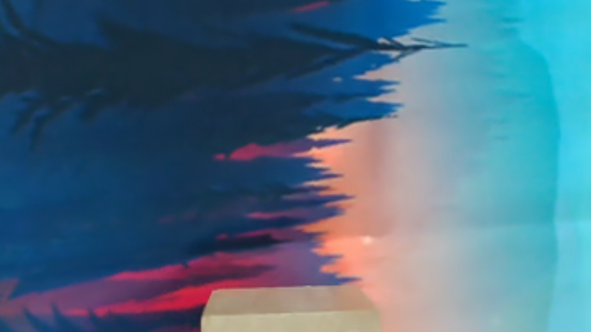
### How far away from the viewer does point <248, 21> sit?
[a] 217 mm
[b] 320 mm
[c] 147 mm
[d] 473 mm
[b] 320 mm

### Estimate the distance from the camera to point <292, 257>.
[a] 691 mm
[b] 323 mm
[b] 323 mm

### How far does point <286, 129> lie from the point of view of this shot?
[a] 203 mm
[b] 322 mm
[b] 322 mm

